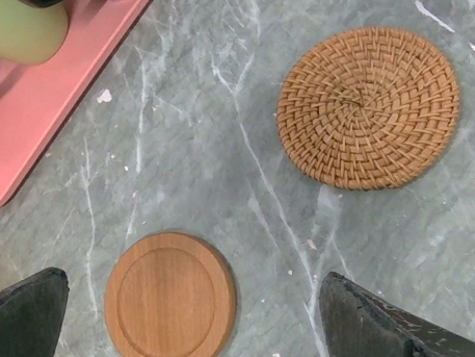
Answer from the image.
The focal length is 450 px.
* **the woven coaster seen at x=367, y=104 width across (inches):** 3.9
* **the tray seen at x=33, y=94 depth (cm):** 36.1
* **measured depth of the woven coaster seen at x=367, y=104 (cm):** 25.2
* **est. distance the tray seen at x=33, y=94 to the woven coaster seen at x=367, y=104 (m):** 0.258
